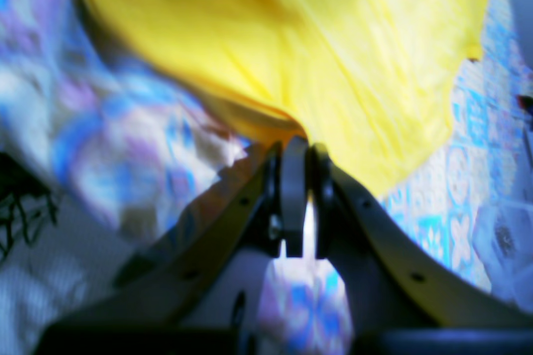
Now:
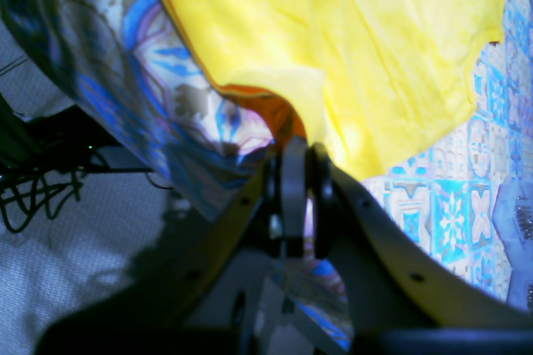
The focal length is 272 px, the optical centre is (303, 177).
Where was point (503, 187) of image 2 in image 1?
[482, 209]
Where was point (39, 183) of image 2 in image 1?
[15, 209]
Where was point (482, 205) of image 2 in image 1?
[461, 231]
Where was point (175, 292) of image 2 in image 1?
on the gripper
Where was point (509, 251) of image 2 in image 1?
[489, 270]
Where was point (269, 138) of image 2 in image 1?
hidden
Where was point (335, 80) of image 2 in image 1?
hidden
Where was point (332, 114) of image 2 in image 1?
hidden
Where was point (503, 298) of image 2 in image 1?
hidden
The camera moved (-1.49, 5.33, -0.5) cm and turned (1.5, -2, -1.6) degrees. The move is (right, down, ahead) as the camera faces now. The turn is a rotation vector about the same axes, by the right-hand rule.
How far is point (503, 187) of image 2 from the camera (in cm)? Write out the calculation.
In image 1: (482, 209)
Lens distortion: small
With the camera's turn undone = (482, 209) rotated by (-1.5, 2, 1.6) degrees = (496, 222)
Shift in y = 222 - 187 = 35 px
Pixels from centre = 222 - 177 = 45 px
Depth = (focal length * move down - pixels from centre * move ahead) / shift = (272 * 5.33 - 45 * (-0.5)) / 35 = (1449.76 - (-22.5)) / 35 = 1472.26 / 35 = 42.1 cm
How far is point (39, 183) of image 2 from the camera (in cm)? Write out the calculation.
In image 1: (15, 209)
Lens distortion: too large to triangulate
Estimated depth: about 62.4 cm
